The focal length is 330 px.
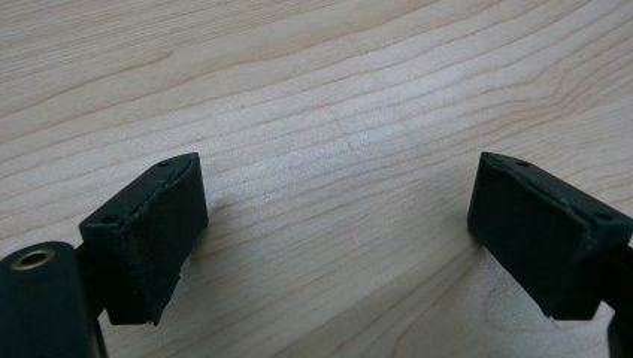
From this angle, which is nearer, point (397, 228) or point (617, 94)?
point (397, 228)

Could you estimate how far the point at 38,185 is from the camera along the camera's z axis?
0.349 ft

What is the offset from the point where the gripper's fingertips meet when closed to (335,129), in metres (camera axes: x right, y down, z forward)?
(0.002, -0.013, 0.009)

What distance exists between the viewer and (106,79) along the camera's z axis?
4.90 inches

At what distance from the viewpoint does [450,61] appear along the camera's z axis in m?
0.131

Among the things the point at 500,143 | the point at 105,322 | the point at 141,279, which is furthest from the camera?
the point at 500,143

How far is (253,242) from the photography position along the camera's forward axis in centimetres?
10.0

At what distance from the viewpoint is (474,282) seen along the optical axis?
9.5 cm

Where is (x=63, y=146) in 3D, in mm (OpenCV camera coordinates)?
(-89, -11, 112)

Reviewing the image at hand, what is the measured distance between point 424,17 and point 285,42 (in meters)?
0.062

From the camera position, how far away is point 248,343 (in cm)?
8.8

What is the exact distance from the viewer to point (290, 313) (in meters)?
0.092

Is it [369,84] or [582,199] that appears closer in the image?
[582,199]

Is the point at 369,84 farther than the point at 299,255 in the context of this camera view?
Yes

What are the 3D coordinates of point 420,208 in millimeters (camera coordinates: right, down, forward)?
(34, 9, 105)

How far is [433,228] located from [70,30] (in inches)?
6.44

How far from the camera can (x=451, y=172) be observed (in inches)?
4.35

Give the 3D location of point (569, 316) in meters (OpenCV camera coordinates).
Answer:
(0.053, 0.029, 0.067)

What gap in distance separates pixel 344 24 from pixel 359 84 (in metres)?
0.033

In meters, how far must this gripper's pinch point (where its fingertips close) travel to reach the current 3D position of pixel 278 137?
0.022

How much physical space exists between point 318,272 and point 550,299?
5.7 cm

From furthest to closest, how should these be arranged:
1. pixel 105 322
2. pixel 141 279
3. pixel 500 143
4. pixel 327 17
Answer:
pixel 327 17, pixel 500 143, pixel 105 322, pixel 141 279

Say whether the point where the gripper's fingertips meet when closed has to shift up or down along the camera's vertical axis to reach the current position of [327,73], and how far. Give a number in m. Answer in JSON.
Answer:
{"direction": "up", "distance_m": 0.037}

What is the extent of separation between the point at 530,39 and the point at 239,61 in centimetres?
12.3

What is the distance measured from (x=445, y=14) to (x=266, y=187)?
4.38 inches

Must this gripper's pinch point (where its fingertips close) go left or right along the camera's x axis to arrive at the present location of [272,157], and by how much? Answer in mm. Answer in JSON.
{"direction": "left", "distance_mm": 20}

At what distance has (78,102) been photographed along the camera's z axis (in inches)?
4.73
